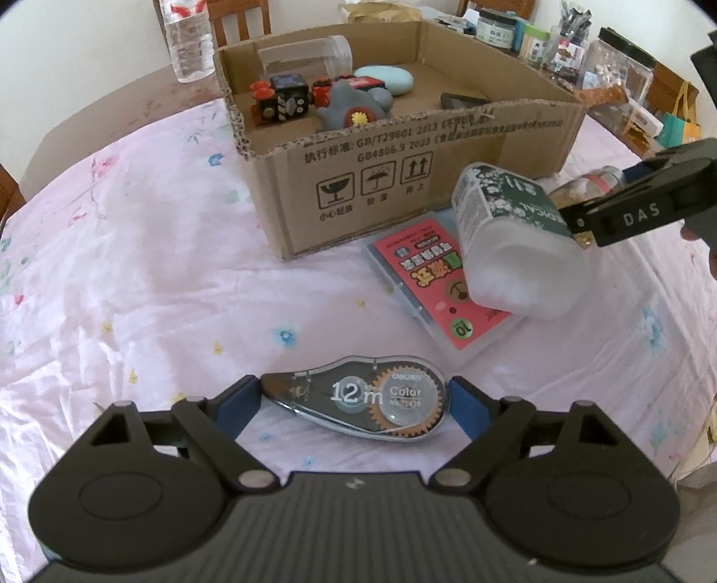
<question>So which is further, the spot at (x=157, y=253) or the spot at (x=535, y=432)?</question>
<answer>the spot at (x=157, y=253)</answer>
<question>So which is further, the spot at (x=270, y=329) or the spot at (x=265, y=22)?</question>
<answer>the spot at (x=265, y=22)</answer>
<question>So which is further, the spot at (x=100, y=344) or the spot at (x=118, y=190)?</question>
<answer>the spot at (x=118, y=190)</answer>
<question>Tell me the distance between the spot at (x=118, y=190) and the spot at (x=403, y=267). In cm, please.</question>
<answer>25.5 centimetres</answer>
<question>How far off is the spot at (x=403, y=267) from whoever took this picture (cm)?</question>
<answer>17.9 centimetres</answer>
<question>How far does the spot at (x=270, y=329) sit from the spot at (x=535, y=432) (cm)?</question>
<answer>13.5 centimetres</answer>
